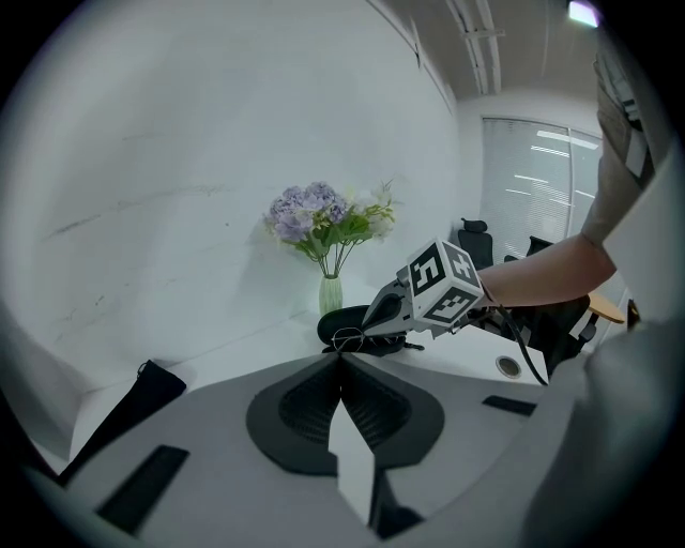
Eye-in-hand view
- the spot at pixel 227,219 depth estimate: 25 cm
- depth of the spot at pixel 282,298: 38 cm
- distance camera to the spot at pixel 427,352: 32 cm
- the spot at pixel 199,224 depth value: 22 cm
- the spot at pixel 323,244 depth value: 29 cm
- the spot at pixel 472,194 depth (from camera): 131 cm
